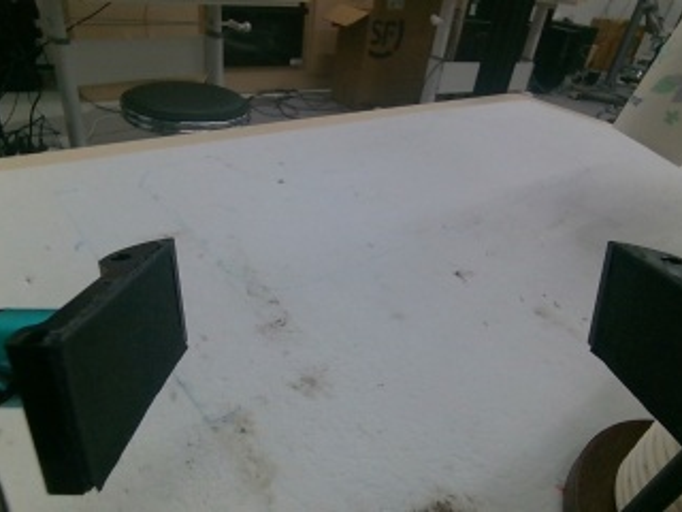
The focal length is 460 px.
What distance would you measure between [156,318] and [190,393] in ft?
0.334

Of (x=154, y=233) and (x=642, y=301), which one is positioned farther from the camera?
(x=154, y=233)

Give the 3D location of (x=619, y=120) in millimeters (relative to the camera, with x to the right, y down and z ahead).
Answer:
(196, -96, 322)

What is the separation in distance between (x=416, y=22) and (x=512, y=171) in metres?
2.355

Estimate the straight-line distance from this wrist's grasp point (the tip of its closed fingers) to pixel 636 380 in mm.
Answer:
55

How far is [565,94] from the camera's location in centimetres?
396.6

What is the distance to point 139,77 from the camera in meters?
1.659

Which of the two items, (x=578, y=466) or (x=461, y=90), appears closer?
(x=578, y=466)

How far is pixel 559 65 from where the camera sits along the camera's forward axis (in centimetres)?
381.9

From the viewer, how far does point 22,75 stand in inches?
72.28

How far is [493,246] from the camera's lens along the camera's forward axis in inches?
12.32

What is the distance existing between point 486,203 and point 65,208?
300 millimetres

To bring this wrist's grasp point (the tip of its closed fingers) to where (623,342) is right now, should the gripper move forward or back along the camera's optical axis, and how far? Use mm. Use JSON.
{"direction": "back", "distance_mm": 20}

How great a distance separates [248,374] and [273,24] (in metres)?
2.596

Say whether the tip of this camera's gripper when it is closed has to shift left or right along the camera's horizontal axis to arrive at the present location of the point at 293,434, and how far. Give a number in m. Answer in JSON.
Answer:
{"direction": "left", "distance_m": 0.029}

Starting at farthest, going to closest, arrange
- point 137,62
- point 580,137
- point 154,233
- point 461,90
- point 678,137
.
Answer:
point 461,90
point 137,62
point 580,137
point 678,137
point 154,233

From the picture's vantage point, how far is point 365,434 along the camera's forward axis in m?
0.173

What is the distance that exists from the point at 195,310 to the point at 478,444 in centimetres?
13.7

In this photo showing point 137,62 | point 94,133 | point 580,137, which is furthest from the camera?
point 94,133

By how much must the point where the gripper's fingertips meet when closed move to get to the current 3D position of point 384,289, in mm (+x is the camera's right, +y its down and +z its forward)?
(13, 12, 142)

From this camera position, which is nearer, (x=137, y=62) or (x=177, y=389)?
(x=177, y=389)

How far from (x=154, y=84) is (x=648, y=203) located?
44.75 inches

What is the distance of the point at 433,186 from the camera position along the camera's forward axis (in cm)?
38.6

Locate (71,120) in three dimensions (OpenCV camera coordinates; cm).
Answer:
(-88.0, -44.2, 149.9)

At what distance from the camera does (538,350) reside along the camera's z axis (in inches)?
8.99

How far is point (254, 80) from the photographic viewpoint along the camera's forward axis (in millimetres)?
2513

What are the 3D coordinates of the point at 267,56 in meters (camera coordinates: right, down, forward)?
(-0.399, -1.084, 2.498)
